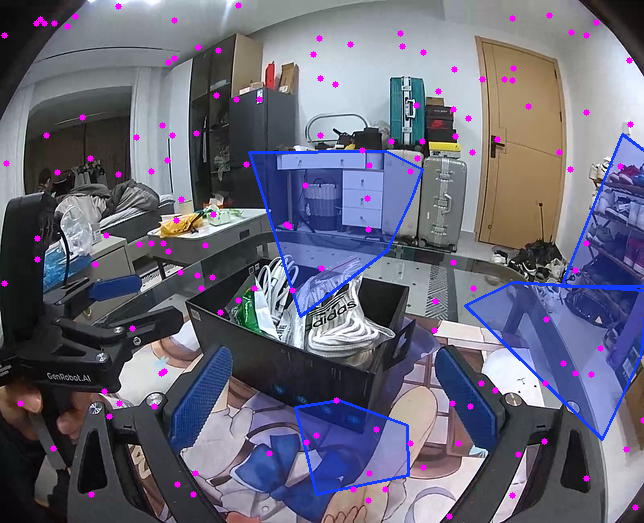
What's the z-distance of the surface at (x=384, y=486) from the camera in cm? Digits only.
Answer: 12.3
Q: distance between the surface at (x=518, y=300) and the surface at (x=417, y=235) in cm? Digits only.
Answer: 163.1
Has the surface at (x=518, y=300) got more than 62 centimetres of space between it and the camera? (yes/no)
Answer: No
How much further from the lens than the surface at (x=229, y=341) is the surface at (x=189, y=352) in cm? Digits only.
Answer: 5.3
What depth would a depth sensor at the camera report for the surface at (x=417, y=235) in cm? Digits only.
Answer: 193.2
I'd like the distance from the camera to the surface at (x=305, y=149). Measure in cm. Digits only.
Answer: 195.0
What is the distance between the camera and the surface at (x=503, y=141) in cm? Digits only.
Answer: 161.8
